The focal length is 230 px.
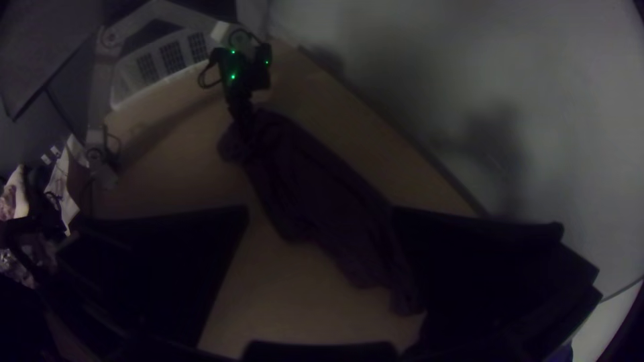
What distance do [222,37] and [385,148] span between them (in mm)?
447

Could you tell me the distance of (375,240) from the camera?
38.7cm

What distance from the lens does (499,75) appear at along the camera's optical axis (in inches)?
14.59

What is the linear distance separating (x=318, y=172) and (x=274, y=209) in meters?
0.116

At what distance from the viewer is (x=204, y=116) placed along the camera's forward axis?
0.526m

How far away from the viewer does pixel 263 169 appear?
0.457 m

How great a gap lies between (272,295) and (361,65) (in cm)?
68.5

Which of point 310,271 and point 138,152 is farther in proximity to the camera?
point 138,152

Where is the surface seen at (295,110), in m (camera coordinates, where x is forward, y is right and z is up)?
(0.567, -0.068, 0.107)

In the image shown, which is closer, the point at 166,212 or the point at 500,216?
the point at 166,212

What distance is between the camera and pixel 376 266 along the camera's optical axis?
1.185ft

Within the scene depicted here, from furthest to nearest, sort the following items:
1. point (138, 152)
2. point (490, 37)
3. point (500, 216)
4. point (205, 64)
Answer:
point (205, 64) → point (500, 216) → point (138, 152) → point (490, 37)

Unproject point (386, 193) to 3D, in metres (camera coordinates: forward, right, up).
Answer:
(0.458, 0.132, -0.082)

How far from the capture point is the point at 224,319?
0.282 metres

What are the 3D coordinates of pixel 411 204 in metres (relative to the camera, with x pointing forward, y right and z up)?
(0.449, 0.186, -0.107)

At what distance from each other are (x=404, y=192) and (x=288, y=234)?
0.835ft

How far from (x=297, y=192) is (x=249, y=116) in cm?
19.8

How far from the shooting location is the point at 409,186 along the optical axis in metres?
0.475

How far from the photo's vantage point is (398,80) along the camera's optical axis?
0.622 m

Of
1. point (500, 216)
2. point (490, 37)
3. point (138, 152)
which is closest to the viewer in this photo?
point (490, 37)

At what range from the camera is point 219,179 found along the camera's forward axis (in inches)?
17.08

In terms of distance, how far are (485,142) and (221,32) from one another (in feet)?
2.189

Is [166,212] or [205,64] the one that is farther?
[205,64]
